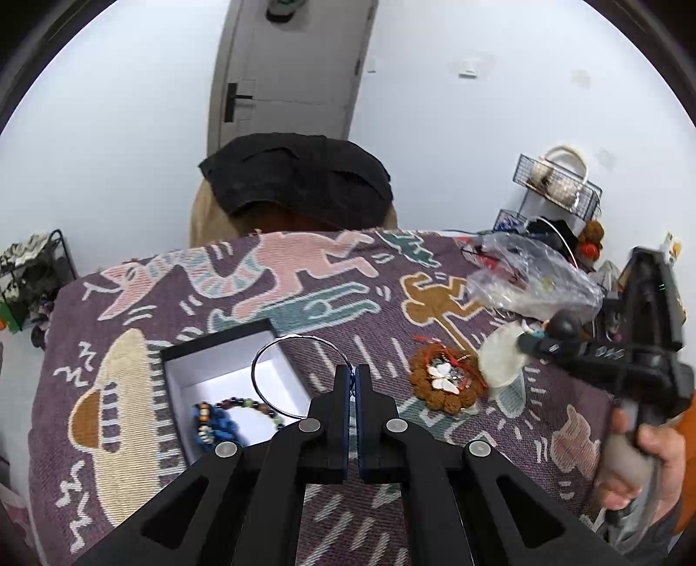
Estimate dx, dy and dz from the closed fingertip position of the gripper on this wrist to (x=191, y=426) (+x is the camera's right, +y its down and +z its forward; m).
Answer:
(-0.118, 0.057, 0.028)

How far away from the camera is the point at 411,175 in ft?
3.83

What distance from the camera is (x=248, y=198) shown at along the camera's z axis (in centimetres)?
47.2

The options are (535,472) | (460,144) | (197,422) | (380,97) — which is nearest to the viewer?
(197,422)

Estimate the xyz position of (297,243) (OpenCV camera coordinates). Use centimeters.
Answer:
(-8.4, -9.4, 41.4)

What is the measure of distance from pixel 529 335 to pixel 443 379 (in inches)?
3.76

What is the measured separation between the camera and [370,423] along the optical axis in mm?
79

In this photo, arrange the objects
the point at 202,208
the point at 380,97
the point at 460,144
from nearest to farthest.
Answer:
1. the point at 202,208
2. the point at 460,144
3. the point at 380,97

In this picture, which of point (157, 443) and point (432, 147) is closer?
point (157, 443)

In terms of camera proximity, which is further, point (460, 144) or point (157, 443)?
point (460, 144)

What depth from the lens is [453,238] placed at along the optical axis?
57.9cm

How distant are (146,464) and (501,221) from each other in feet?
3.05

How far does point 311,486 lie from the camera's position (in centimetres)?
17.3

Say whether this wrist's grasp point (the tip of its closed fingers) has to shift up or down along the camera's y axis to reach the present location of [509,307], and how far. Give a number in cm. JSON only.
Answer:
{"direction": "up", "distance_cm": 2.8}

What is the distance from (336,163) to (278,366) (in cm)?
53.5

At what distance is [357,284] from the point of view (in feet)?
1.29

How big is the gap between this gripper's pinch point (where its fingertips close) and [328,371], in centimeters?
14.1

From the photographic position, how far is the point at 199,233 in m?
0.49

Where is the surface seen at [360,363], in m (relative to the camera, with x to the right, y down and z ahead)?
(0.011, 0.065, 0.282)

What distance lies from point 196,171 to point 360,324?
145.8 centimetres

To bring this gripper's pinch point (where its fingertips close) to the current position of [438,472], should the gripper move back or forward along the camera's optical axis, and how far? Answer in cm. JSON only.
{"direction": "back", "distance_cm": 7.9}

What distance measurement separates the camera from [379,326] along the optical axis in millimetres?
331

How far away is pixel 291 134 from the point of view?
0.58m

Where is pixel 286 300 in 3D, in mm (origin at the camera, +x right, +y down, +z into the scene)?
(-81, -3, 337)

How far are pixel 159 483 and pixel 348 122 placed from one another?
1.86 meters

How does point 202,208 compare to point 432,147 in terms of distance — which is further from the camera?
point 432,147

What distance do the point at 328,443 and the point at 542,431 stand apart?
307 mm
